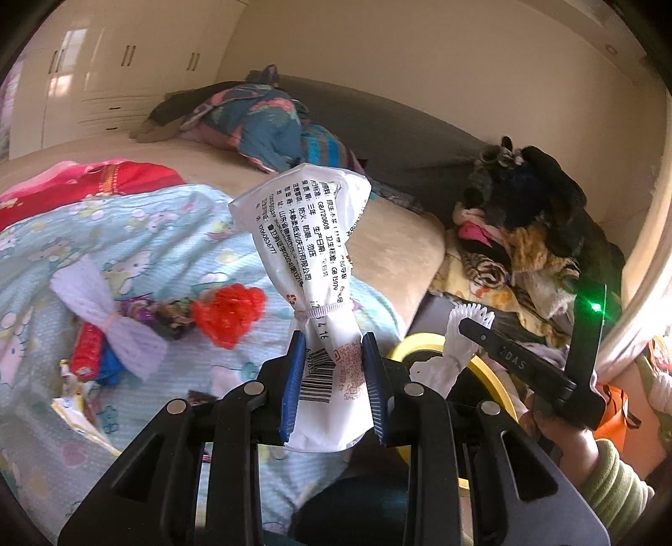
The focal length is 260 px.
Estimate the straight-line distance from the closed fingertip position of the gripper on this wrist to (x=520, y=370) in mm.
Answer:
141

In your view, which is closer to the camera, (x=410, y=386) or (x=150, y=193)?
(x=410, y=386)

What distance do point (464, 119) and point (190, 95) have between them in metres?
1.742

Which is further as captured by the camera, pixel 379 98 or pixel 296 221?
pixel 379 98

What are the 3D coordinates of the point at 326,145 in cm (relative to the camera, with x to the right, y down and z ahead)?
(-3.2, -61.0, 108.9)

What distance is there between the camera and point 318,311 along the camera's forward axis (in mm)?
120

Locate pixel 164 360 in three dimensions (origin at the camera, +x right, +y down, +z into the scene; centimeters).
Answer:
(-18.1, 9.0, 22.3)

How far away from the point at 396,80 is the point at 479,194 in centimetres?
121.5

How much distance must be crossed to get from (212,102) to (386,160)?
1.087 meters

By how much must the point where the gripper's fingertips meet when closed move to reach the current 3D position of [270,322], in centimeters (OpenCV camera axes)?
(-8.6, 2.8, 21.0)

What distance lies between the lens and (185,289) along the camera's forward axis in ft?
1.080

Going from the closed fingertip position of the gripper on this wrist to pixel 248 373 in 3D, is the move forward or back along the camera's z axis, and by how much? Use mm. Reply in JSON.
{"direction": "forward", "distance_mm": 131}

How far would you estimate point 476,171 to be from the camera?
39.96 inches

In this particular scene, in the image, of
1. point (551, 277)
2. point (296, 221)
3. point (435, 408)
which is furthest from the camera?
point (551, 277)

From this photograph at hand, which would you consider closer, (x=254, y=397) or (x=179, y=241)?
(x=254, y=397)

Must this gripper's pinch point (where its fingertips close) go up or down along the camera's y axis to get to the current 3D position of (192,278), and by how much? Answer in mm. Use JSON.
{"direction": "up", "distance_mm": 32}

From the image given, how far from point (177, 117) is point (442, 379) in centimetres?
162.2

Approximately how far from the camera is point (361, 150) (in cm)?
151.9

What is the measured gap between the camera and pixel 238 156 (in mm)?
1133

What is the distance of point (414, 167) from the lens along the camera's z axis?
1.414m

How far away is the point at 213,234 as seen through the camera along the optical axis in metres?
0.449

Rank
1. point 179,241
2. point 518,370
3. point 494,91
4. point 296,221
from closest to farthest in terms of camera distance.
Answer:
point 296,221 < point 518,370 < point 179,241 < point 494,91

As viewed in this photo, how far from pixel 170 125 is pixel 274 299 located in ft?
4.551

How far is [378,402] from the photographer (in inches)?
3.05

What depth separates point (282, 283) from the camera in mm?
124

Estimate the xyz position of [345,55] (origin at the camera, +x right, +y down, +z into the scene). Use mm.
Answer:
(96, -1764, 1494)

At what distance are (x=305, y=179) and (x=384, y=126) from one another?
5.353ft
